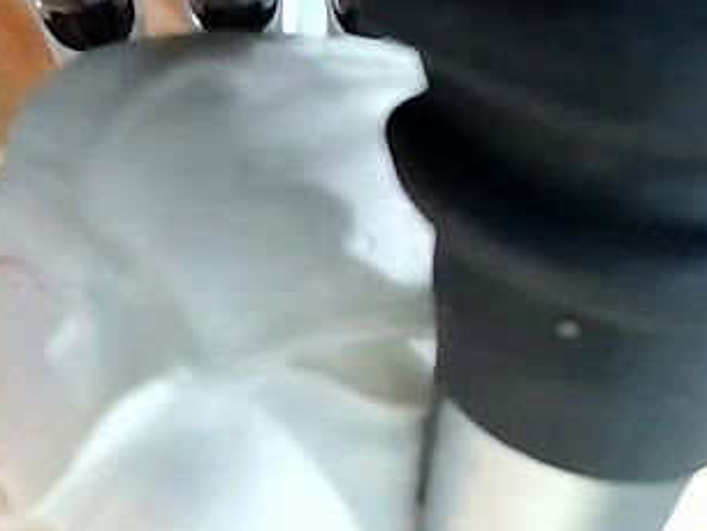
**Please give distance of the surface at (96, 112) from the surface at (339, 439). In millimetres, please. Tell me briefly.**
59 millimetres or so.

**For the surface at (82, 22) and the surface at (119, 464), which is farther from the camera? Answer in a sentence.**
The more distant is the surface at (82, 22).

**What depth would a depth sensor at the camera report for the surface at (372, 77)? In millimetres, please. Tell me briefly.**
About 106 millimetres.

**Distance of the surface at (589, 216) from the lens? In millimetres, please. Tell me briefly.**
Depth: 59 millimetres.

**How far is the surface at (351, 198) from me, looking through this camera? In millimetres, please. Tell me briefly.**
Roughly 93 millimetres from the viewpoint.

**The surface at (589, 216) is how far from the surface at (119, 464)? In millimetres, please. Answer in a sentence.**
I get 65 millimetres.

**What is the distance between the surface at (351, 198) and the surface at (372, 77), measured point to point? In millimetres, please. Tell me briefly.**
roughly 22 millimetres

